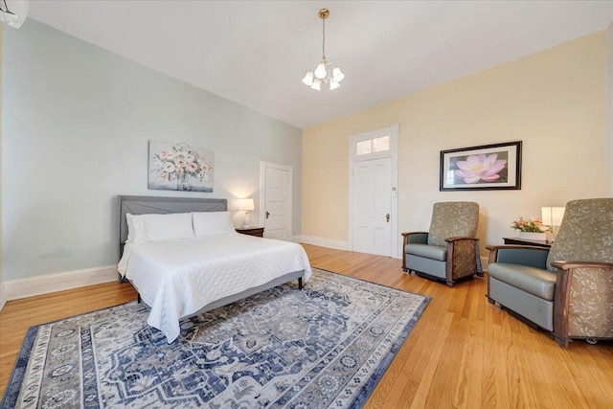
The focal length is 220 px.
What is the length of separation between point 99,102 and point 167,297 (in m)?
3.02

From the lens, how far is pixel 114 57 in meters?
3.08

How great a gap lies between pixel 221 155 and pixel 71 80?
2.11 m

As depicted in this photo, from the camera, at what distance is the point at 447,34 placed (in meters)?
2.69

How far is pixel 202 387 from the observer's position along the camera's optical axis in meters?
1.30

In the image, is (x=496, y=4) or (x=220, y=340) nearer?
(x=220, y=340)

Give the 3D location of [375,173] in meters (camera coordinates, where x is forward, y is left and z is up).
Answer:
(4.70, -1.49, 0.66)

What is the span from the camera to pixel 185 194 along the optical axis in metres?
3.79

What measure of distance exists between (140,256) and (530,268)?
12.7 feet

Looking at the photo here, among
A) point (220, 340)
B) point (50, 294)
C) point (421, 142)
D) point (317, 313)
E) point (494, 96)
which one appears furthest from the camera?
point (421, 142)

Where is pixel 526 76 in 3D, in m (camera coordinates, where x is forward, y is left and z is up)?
(3.12, -3.14, 1.83)

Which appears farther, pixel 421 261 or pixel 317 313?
pixel 421 261

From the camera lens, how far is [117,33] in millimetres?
2736

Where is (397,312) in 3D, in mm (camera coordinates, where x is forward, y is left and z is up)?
(2203, -913, -1092)

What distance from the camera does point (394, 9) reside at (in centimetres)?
235

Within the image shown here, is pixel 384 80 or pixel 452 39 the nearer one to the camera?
pixel 452 39

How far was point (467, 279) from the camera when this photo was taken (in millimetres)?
3186

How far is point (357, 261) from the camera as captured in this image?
13.7 feet

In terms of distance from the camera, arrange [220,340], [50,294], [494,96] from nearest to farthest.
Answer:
[220,340] < [50,294] < [494,96]

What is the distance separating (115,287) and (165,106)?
9.10 ft

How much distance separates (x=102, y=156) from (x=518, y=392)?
472cm

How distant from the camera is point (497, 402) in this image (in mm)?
1197

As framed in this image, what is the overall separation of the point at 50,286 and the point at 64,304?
0.57m
